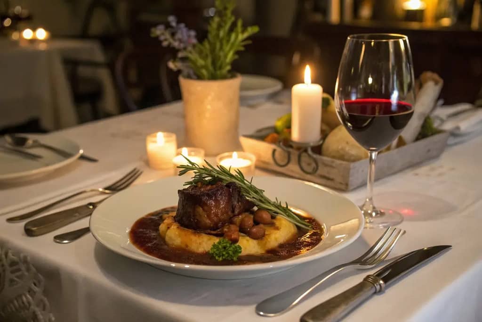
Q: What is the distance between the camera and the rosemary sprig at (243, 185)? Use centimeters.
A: 83.8 cm
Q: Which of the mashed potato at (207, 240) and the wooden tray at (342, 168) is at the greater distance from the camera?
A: the wooden tray
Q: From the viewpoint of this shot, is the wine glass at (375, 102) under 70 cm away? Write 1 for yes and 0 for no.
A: 0
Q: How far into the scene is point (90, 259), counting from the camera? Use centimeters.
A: 84.1 cm
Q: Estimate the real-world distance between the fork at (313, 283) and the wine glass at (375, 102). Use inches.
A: 9.2 in
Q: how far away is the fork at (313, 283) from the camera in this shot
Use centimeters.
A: 77.0 cm
